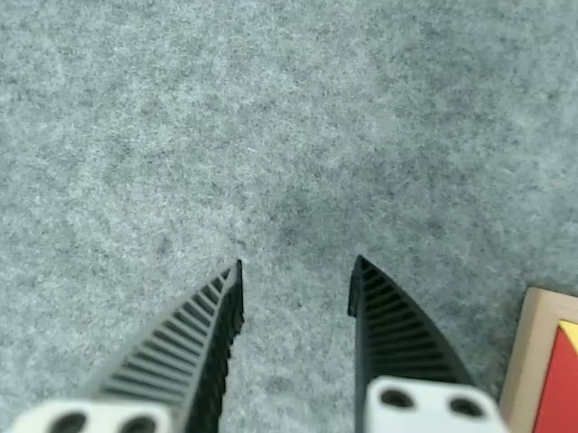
Q1. i need the depth for the point at column 270, row 85
A1. approximately 154mm

Q2. Is the point at column 328, row 418 nearer than 400mm to the camera or not? Reply YES or NO.
A2. YES

Q3. How far is the point at column 533, row 135 from where the picture was taken?
A3. approximately 153mm

Q4. At what distance from the camera does the point at column 63, row 247 appear?
A4. approximately 156mm

Q5. what depth is the point at column 319, row 162 at
A5. approximately 153mm

